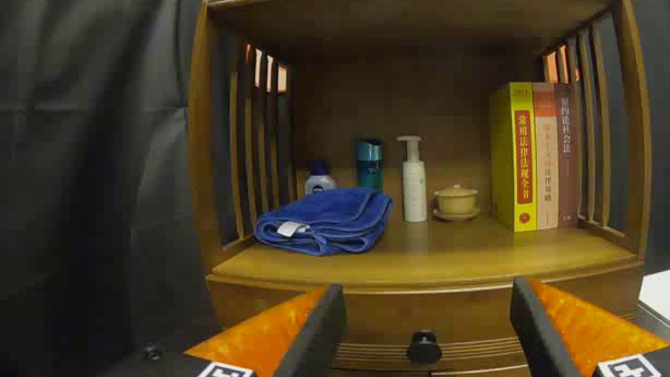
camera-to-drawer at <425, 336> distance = 38.0 cm
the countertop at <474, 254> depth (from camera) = 47.0 cm
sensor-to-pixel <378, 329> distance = 40.3 cm
